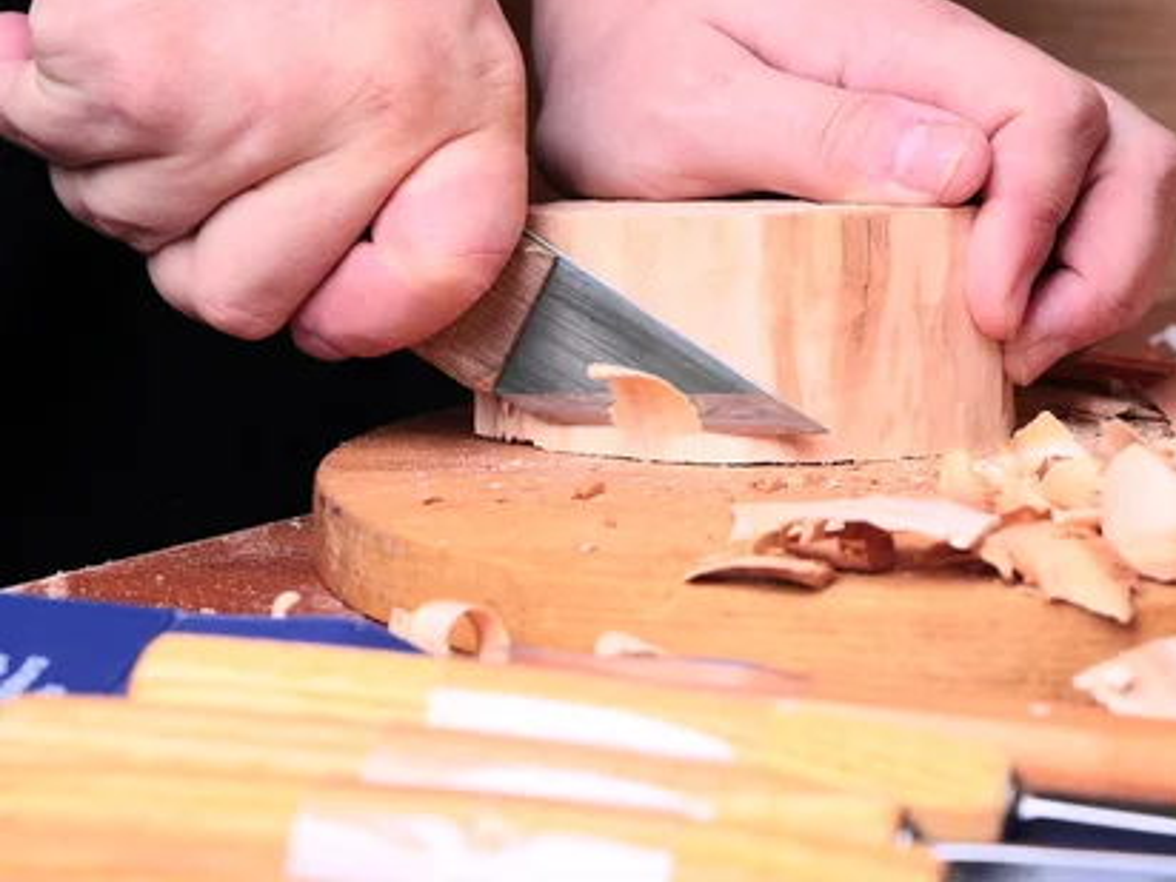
Tell which is farther away: the hand tool in foreground seen at <626, 720> or the carving knife seen at <580, 335>.
Answer: The carving knife.
What is the direct line distance between the hand tool in foreground seen at <626, 720> and the carving knife seen at <580, 335>?
Answer: 7.5 inches.
How far does the camera sit from the carved wood block seen at <794, 321>?
Answer: 26.2 inches.
